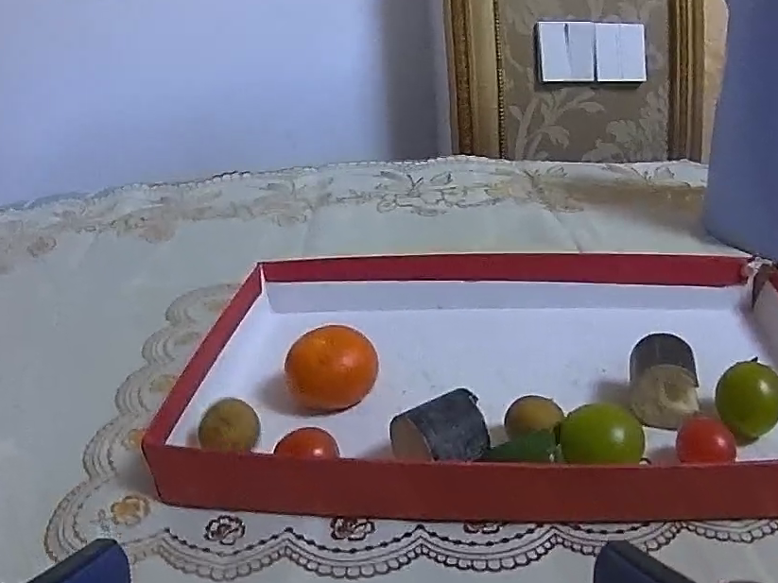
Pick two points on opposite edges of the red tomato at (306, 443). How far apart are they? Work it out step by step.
True size: about 2.3 cm
Opposite edges: (278, 443), (336, 443)
Size in pixels = 336 - 278 = 58 px
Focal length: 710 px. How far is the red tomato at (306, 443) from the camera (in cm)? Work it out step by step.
Distance from the camera = focal length * true size / size in pixels = 710 * 2.3 / 58 = 28.2 cm
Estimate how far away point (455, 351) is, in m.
0.38
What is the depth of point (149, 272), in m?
0.52
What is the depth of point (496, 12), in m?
0.85
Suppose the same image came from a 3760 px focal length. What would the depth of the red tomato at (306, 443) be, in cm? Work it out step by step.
Distance from the camera = focal length * true size / size in pixels = 3760 * 2.3 / 58 = 149.1 cm
